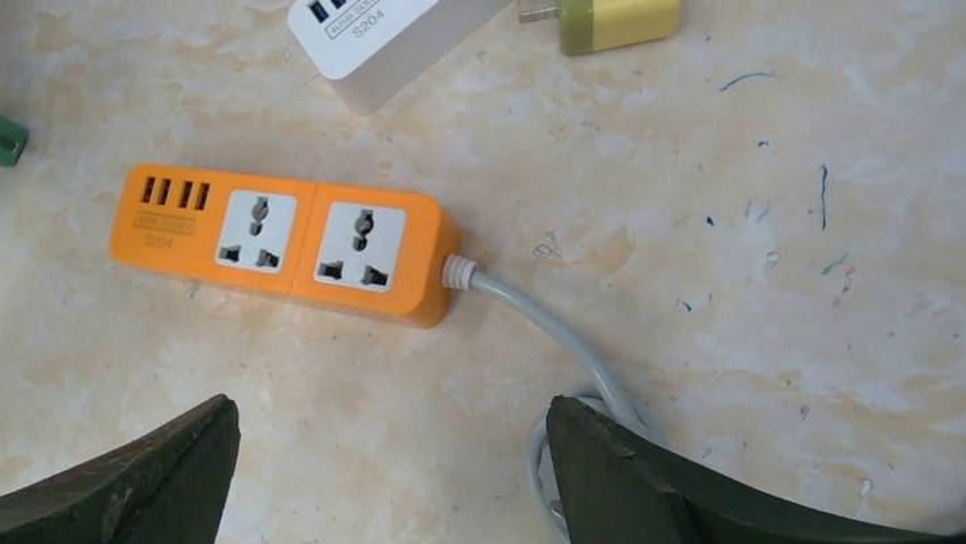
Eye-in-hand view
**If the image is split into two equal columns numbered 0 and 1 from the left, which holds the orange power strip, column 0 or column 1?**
column 0

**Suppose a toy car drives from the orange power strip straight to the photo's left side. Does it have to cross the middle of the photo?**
no

